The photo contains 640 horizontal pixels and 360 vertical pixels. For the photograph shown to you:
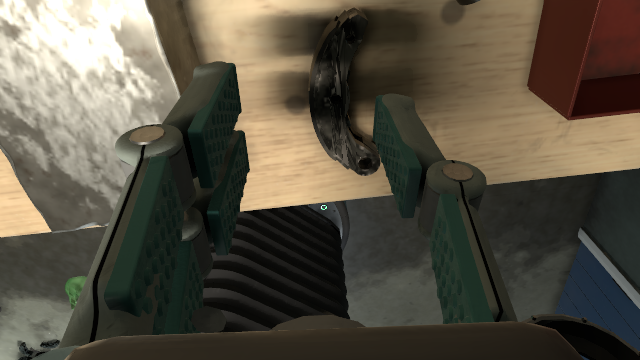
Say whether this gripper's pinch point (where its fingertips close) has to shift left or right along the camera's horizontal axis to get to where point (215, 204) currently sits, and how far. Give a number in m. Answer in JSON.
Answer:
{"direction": "left", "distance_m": 0.027}

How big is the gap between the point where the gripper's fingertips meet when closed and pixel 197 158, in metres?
0.04

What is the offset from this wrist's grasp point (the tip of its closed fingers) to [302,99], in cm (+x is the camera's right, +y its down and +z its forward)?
(-0.6, -3.0, 7.5)

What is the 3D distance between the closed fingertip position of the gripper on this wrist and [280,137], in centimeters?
9.0

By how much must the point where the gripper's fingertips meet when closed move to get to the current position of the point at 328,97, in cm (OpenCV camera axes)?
(0.8, -2.8, 5.8)

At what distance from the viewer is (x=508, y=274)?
1.63 metres

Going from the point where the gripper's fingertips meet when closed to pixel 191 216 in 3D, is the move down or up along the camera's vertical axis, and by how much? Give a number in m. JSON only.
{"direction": "down", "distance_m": 0.023}

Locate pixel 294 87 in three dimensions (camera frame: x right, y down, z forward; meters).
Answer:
(-0.013, -0.048, 0.203)

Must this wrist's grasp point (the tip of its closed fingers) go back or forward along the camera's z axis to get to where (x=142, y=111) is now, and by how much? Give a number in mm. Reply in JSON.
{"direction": "forward", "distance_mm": 33}

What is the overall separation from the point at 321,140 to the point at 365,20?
6.2 cm

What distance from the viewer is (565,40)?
0.17 metres

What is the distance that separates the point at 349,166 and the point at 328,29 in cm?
7.2

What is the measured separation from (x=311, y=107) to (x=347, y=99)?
0.060 ft

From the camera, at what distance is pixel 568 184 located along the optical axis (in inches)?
54.25

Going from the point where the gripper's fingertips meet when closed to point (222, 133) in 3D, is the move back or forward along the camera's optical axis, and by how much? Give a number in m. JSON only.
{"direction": "back", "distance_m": 0.020}

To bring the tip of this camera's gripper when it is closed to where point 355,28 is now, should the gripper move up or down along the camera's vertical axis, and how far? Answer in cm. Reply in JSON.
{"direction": "up", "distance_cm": 5.4}

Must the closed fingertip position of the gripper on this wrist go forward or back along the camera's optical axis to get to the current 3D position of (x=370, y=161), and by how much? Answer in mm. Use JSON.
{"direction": "forward", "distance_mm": 86}

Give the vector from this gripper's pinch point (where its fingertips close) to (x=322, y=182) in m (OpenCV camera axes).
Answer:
(0.005, 0.014, 0.106)

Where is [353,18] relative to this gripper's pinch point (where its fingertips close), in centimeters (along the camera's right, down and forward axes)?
(1.8, -5.8, 3.8)

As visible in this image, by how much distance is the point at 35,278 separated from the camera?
1.55 meters
